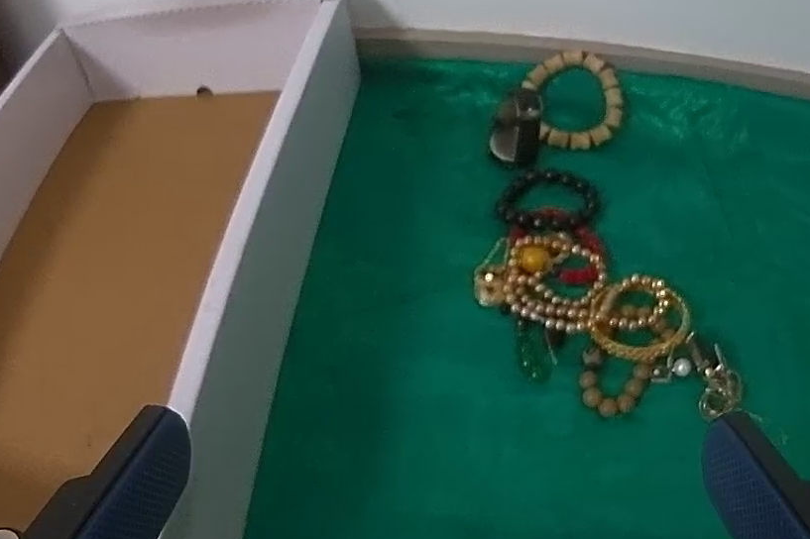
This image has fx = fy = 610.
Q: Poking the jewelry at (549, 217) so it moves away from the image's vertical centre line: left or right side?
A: left
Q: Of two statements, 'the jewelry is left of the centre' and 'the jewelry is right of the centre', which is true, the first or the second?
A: the second
